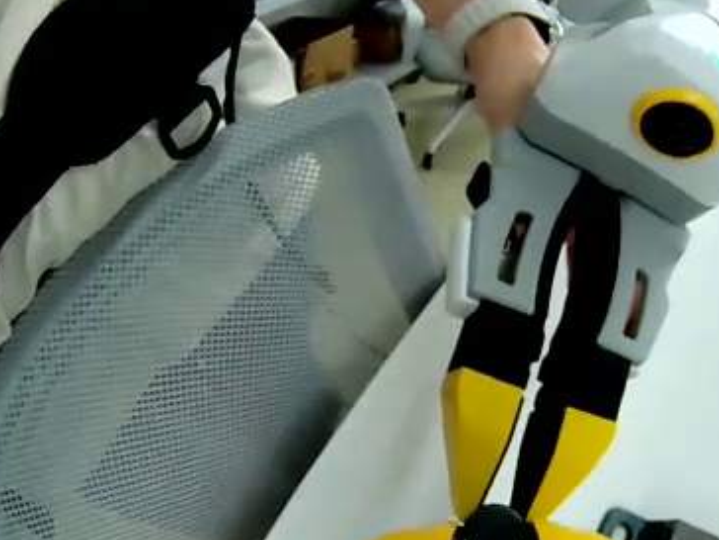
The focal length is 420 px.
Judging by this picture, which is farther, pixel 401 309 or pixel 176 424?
pixel 401 309

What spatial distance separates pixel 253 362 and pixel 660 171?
245 mm

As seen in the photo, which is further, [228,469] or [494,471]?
[228,469]

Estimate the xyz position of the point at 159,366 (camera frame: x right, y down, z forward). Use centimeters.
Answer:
(-11.8, 4.9, 21.6)

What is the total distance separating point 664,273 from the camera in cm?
12.3

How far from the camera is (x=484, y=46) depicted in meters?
0.19

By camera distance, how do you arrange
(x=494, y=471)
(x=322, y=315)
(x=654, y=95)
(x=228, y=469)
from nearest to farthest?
1. (x=654, y=95)
2. (x=494, y=471)
3. (x=228, y=469)
4. (x=322, y=315)

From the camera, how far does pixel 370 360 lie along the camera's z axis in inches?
12.41

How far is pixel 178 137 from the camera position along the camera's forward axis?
189 mm

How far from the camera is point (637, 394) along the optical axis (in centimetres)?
23.5

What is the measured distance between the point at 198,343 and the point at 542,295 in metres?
0.19

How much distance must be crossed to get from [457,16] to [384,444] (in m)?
0.26

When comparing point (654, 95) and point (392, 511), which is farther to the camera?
point (392, 511)

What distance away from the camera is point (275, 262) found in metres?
0.27

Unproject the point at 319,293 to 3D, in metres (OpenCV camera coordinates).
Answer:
(-0.029, 0.016, 0.293)

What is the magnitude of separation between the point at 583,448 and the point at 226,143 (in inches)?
8.58

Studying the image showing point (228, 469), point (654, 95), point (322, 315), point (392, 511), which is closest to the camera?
point (654, 95)

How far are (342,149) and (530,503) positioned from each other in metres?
0.22

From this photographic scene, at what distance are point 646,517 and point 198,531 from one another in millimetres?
295

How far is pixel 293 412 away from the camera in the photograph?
0.937 feet

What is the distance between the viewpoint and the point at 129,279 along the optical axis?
7.77 inches

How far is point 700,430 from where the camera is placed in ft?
0.68

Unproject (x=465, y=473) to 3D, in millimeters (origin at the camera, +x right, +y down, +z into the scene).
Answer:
(29, 60, 110)
